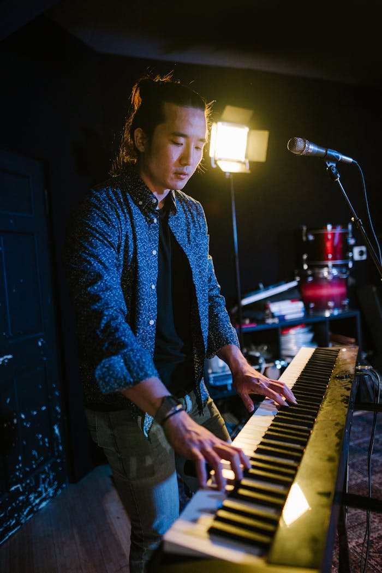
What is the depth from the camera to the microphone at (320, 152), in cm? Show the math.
Edges: (288, 140), (355, 162)
Actual size parallel to the image plane ≈ 26.1 cm
Size in pixels = √((355 − 288)² + (162 − 140)²) = 71 px
Focal length ≈ 400 px
Depth = focal length × actual size / size in pixels = 400 × 26.1 / 71 = 147.0 cm
